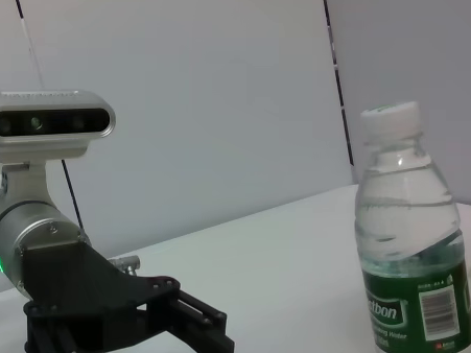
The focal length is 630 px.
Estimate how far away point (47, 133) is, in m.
0.377
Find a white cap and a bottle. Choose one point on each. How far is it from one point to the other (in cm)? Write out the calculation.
White cap: pixel (392, 122), depth ≈ 35.8 cm
Bottle: pixel (408, 221), depth ≈ 36.5 cm
Difference across the image ≈ 5.7 cm
Depth difference = 36.5 - 35.8 = 0.7 cm
Distance = √(difference across the image² + depth difference²) = √(5.7² + 0.7²) = 5.7 cm
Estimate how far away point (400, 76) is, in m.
0.764
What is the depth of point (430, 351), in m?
0.379
